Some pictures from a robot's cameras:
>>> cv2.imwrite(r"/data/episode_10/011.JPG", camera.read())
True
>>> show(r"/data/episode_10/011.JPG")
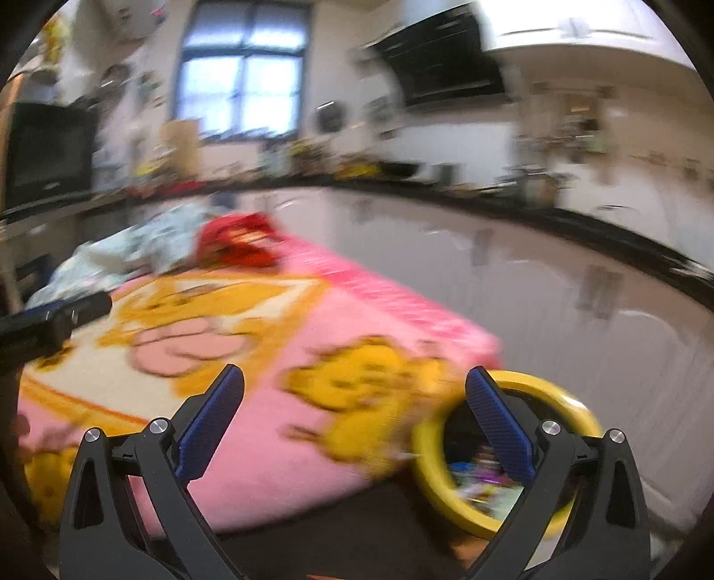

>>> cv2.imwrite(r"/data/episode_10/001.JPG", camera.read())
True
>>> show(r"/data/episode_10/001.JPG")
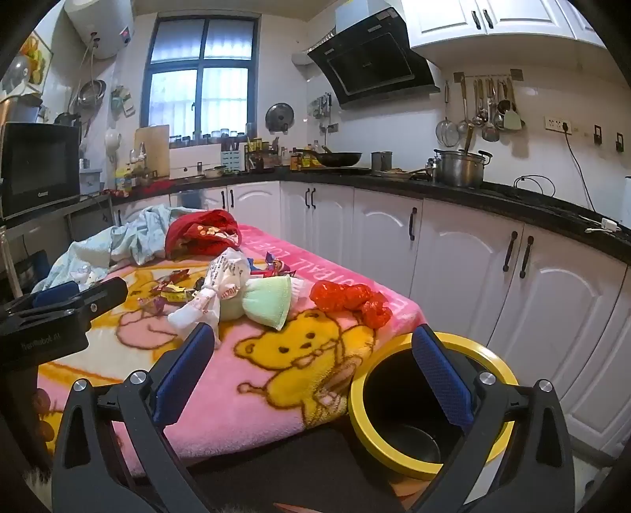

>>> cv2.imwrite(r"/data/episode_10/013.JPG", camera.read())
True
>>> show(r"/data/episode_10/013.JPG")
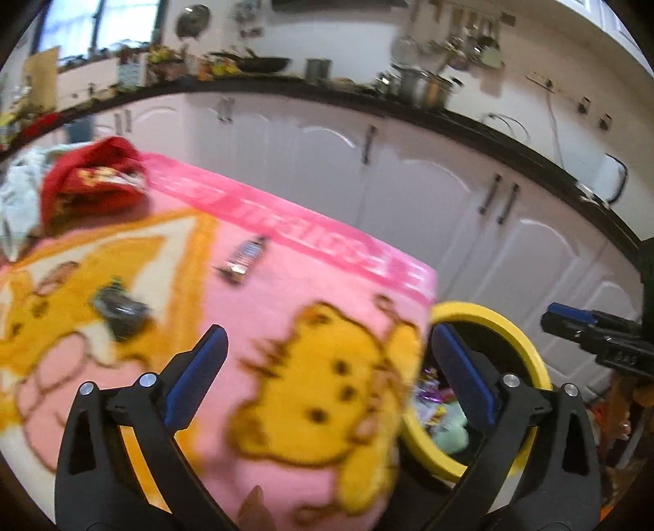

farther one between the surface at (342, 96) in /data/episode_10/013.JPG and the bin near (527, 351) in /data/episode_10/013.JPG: the surface at (342, 96) in /data/episode_10/013.JPG
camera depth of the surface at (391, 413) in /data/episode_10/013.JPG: 7 inches
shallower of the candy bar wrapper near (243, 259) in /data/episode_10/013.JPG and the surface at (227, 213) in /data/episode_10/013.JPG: the candy bar wrapper near (243, 259) in /data/episode_10/013.JPG
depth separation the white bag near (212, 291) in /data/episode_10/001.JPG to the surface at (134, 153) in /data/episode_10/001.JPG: 38 inches
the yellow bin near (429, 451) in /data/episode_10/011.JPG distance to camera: 10 inches
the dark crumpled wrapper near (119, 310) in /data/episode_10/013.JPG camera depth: 6 inches
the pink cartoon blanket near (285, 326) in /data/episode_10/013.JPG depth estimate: 9 inches
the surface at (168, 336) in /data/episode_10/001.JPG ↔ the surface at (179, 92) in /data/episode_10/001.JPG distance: 96 inches
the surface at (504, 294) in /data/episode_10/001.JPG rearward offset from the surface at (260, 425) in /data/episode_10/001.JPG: 15 inches
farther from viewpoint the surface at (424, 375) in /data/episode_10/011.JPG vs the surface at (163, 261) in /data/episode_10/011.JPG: the surface at (163, 261) in /data/episode_10/011.JPG
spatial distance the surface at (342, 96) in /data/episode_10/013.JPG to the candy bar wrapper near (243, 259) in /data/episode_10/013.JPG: 27 inches
